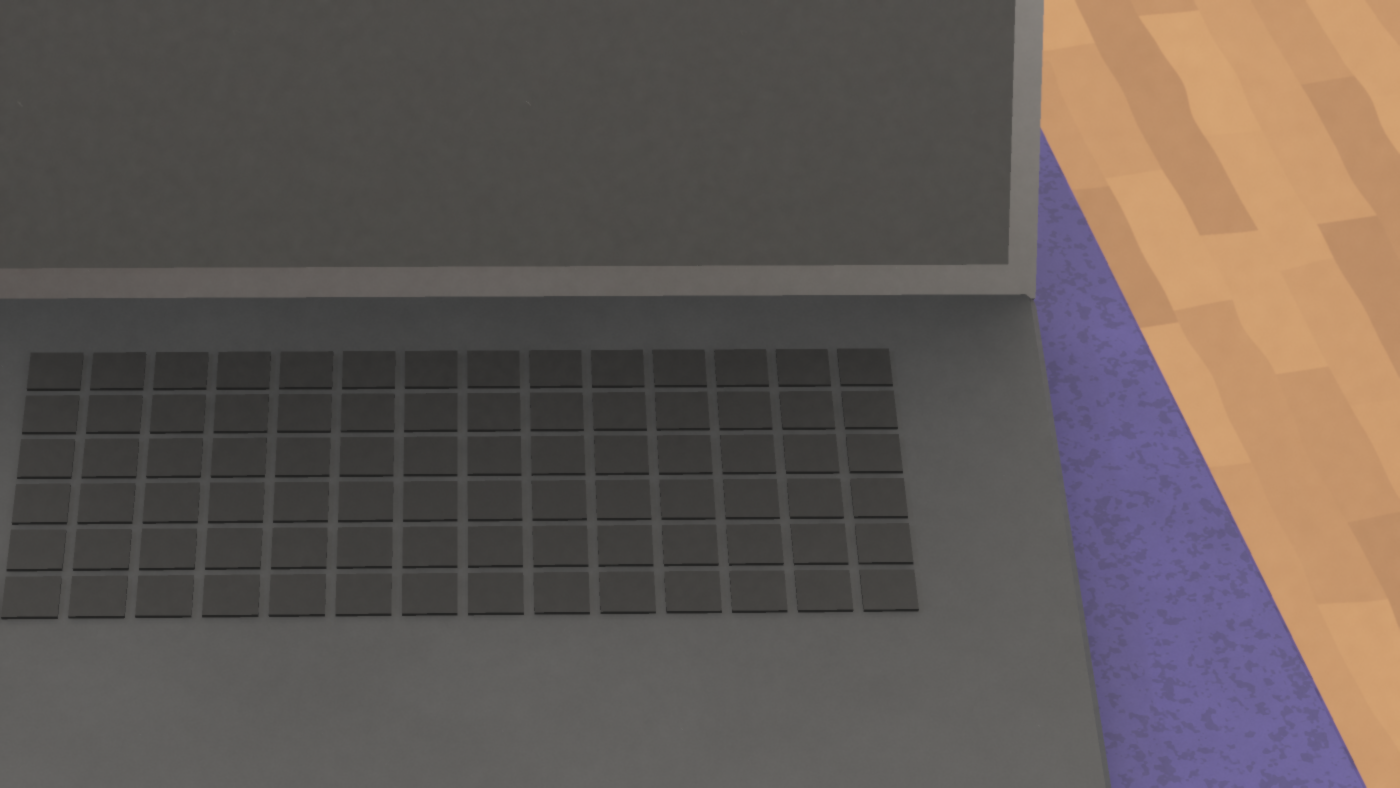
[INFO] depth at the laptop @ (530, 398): 1.22 meters
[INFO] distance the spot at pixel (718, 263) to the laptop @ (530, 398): 0.08 meters
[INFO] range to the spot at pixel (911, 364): 1.24 meters
